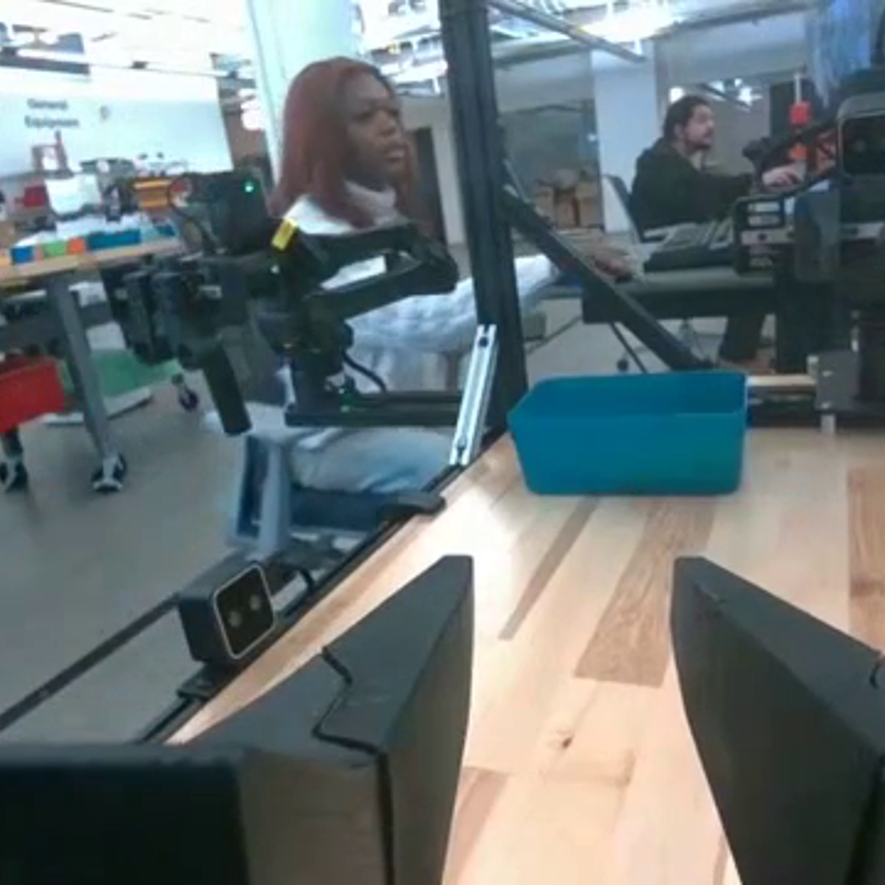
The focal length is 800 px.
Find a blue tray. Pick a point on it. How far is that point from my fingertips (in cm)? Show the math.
Where the fingertips would meet: pixel (577, 582), depth ~ 10.9 cm
Blue tray: pixel (628, 431), depth ~ 60.5 cm
Ahead = object depth - fingertip depth = 60.5 - 10.9 = 49.6 cm
Right of the fingertips ~ 8.7 cm
Down from the fingertips ~ -3.0 cm
Distance = sqrt(ahead**2 + right**2 + down**2) = sqrt(49.6**2 + 8.7**2 + (-3.0)**2) = 50.4 cm
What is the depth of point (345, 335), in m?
0.912
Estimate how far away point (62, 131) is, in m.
4.501
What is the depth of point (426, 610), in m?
0.086
